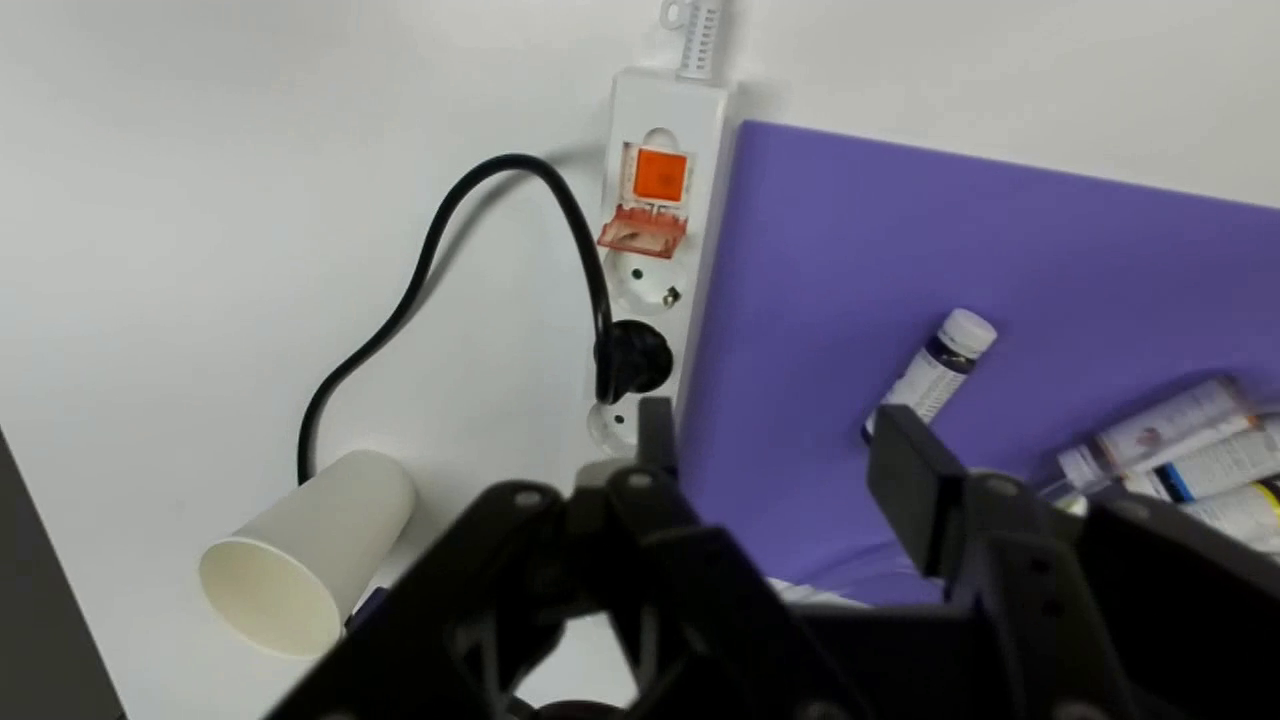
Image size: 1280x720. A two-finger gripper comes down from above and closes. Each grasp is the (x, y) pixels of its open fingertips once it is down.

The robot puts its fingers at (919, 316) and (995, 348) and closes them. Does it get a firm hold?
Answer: Yes

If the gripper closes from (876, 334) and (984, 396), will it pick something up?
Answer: Yes

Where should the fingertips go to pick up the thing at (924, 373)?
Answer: [[899, 329], [982, 374]]

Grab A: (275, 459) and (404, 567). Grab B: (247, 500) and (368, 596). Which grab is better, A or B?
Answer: B

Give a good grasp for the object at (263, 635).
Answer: [[248, 499], [369, 596]]

